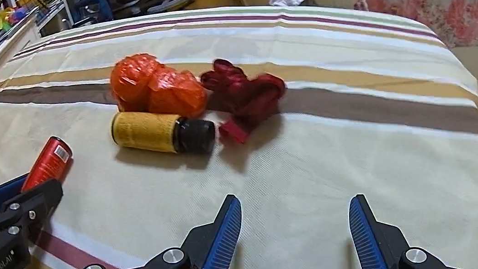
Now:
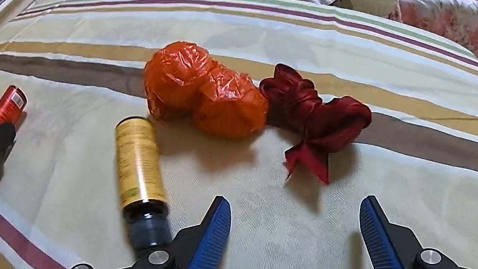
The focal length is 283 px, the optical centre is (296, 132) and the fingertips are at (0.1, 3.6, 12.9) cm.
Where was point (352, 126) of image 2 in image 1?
[265, 95]
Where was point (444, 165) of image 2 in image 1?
[375, 124]
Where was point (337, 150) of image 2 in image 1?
[260, 119]
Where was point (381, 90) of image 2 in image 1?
[316, 69]
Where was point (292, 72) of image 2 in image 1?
[226, 63]
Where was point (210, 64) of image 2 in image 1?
[156, 66]
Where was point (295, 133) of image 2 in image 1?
[229, 112]
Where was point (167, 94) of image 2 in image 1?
[126, 93]
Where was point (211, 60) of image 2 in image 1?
[158, 63]
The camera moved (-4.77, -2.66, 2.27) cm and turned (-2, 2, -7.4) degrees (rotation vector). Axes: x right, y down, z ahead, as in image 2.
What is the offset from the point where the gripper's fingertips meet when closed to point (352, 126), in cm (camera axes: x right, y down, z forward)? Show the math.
Match in image 1: (265, 95)
Lens distortion: small
Corrected for the turn = (265, 95) rotated by (2, -2, 7.4) degrees = (261, 80)
Disparity in x = 261 - 352 = -91 px
Pixels from centre = 261 - 296 = -35 px
Depth = (focal length * move right - pixels from centre * move ahead) / disparity = (283 * (-4.77) - (-35) * 2.27) / (-91) = (-1349.91 - (-79.45)) / (-91) = -1270.46 / (-91) = 14.0 cm
Right of the camera = (x - centre x) * depth / focal length = (352 - 296) * 14.0 / 283 = 2.8 cm
Down from the camera = (y - centre y) * depth / focal length = (126 - 132) * 14.0 / 283 = -0.3 cm
Offset = (right, down, depth) - fingertips = (2.8, -0.3, 14.0) - (0.1, 3.6, 12.9) = (2.7, -3.9, 1.1) cm
Is that point where the fingertips would close? no
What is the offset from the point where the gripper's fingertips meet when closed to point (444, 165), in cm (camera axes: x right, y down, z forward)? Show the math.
Match in image 1: (375, 124)
Lens distortion: too large to triangulate
Estimated depth ~ 16.1 cm
Right of the camera ~ 9.5 cm
Down from the camera ~ 2.1 cm
Offset = (right, down, depth) - fingertips = (9.5, 2.1, 16.1) - (0.1, 3.6, 12.9) = (9.4, -1.5, 3.2) cm
Is that point where the fingertips would close? no
